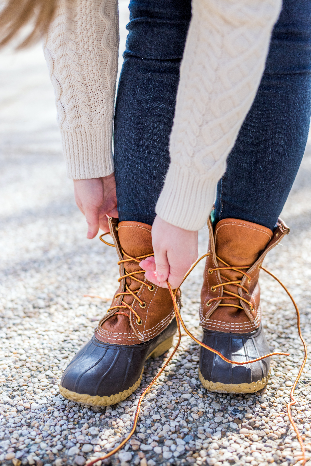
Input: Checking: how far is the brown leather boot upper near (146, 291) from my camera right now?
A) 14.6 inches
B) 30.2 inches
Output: B
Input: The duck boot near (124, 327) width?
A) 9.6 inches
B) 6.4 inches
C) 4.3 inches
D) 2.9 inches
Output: C
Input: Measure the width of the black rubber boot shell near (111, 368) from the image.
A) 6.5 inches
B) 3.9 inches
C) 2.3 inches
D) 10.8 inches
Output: B
